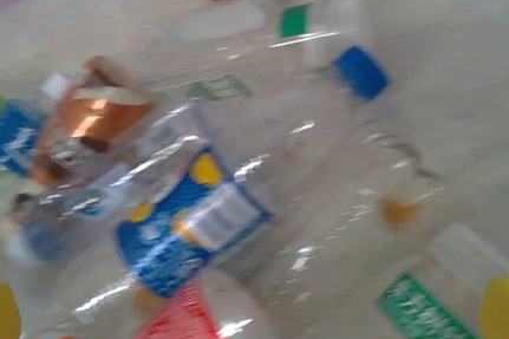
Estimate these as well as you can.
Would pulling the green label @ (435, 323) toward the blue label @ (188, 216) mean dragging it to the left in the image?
Yes
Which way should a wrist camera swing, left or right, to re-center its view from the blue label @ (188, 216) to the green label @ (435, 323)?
Right
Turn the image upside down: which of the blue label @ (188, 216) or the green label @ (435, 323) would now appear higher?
The green label
